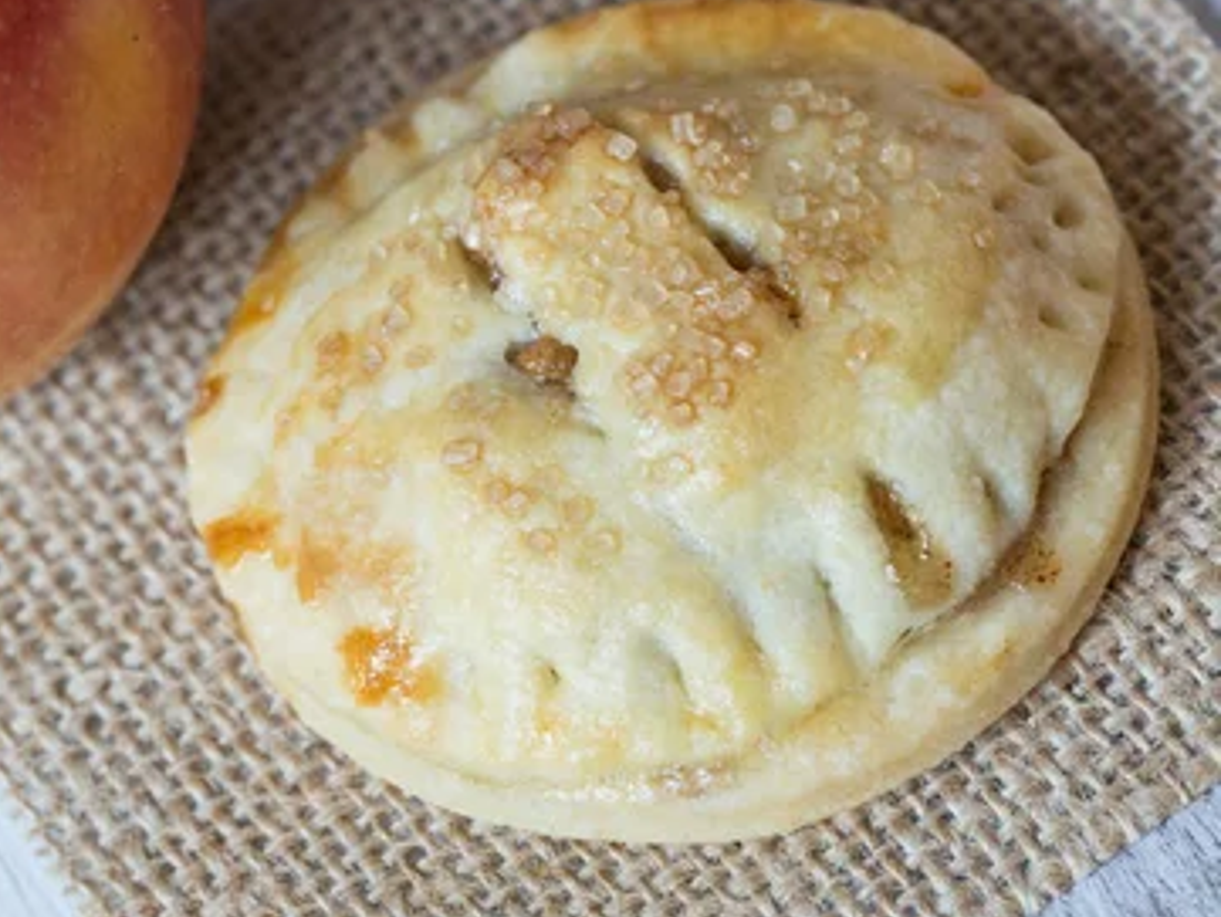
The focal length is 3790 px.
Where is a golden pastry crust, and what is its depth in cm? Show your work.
Position in the image: (678, 421)
Endpoints: (224, 583), (1131, 258)
Span in the image = sqrt((1131 - 224)^2 + (583 - 258)^2) = 963 px
Actual span ≈ 7.7 cm
Depth = focal length * actual span / span in the image = 3790 * 7.7 / 963 = 30.3 cm
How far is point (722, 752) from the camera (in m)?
0.30
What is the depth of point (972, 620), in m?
0.30
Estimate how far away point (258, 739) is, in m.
0.32
